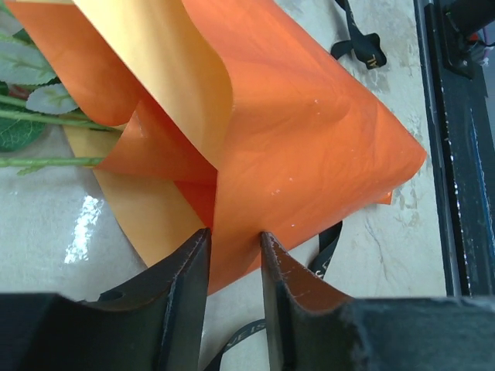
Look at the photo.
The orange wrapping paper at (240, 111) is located 0.060m from the end effector's fingertips.
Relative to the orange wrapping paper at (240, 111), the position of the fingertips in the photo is lower.
